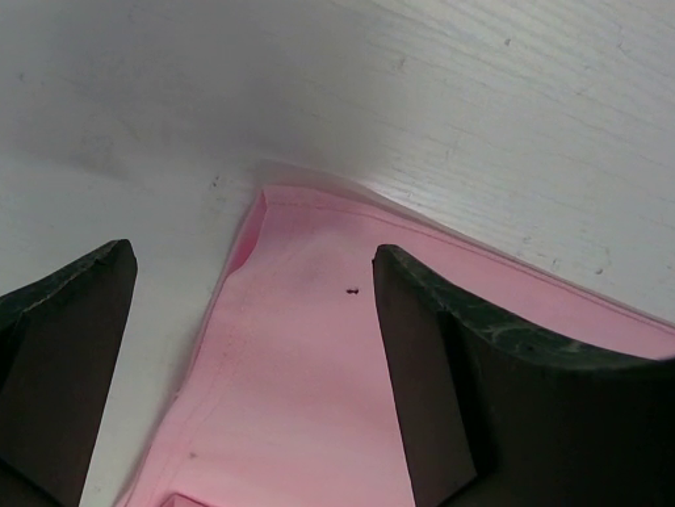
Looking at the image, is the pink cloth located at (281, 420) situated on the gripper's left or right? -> right
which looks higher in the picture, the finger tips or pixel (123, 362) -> the finger tips
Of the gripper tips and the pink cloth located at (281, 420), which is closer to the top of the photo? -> the gripper tips
